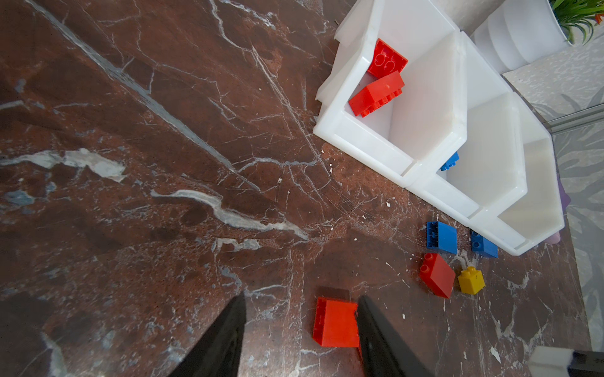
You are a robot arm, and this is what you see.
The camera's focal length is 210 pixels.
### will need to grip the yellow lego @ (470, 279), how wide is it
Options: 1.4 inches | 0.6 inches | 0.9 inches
1.4 inches

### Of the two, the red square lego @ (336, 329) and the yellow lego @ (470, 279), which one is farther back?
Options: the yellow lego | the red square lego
the yellow lego

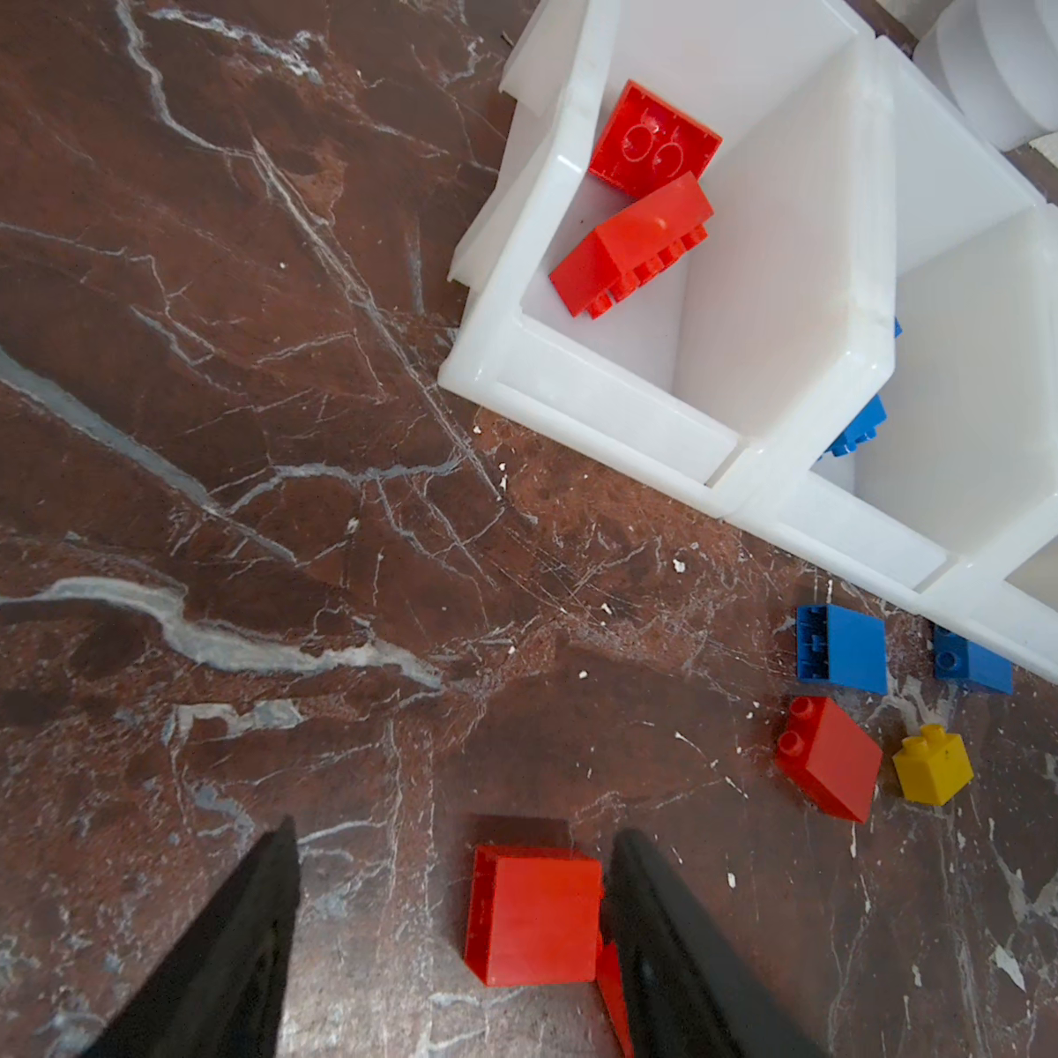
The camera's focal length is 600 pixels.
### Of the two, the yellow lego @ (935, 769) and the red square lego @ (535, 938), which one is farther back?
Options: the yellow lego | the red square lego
the yellow lego

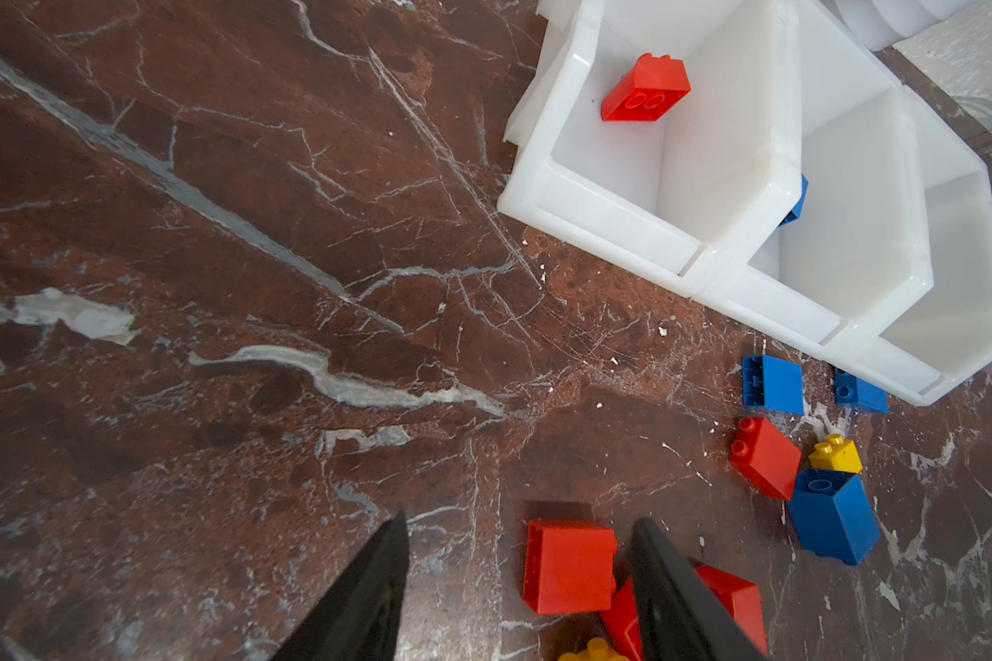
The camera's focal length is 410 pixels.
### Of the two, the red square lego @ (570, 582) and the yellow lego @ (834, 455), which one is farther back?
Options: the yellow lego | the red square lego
the yellow lego

